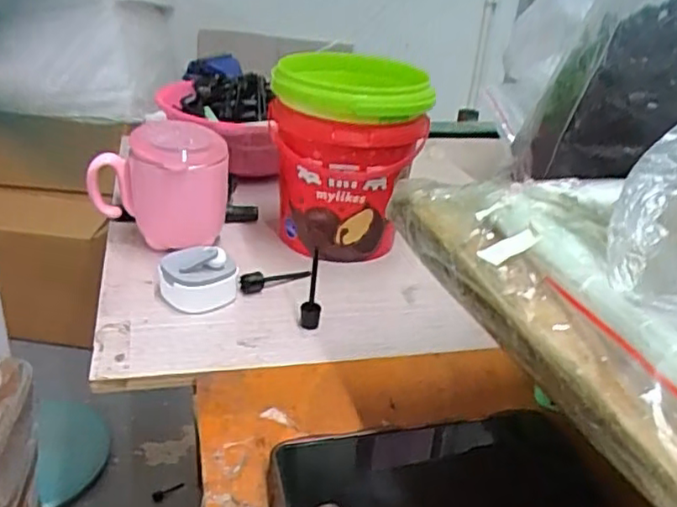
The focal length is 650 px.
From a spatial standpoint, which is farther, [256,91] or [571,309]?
[256,91]

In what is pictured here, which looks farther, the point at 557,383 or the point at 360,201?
the point at 360,201

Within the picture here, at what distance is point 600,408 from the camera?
0.667ft

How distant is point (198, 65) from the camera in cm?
83.4

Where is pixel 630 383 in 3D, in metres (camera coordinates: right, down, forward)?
(0.092, 0.041, 0.204)

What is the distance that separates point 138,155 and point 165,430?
95.7 centimetres

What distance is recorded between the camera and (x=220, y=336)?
0.45 m

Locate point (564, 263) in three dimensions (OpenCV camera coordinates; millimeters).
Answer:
(90, 4, 259)

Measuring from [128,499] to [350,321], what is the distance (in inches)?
35.34

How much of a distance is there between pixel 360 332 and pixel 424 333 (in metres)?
0.05

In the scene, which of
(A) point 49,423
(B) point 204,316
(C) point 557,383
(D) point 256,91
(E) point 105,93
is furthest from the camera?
(E) point 105,93

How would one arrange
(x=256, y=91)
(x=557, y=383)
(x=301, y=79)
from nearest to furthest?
(x=557, y=383) → (x=301, y=79) → (x=256, y=91)

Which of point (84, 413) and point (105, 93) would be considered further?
point (105, 93)

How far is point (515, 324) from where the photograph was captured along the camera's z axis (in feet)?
0.81

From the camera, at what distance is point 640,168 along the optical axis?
0.20 metres

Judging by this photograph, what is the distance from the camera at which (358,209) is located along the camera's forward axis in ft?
1.77

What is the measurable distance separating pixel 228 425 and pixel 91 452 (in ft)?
3.31

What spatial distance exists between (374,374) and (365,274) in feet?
0.47

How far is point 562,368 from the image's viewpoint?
22.0 centimetres

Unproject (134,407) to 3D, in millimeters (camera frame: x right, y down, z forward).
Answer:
(-421, 318, 1341)

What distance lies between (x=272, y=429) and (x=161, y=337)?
119mm

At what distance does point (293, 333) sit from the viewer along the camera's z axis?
464 mm

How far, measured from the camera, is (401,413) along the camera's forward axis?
0.39 metres
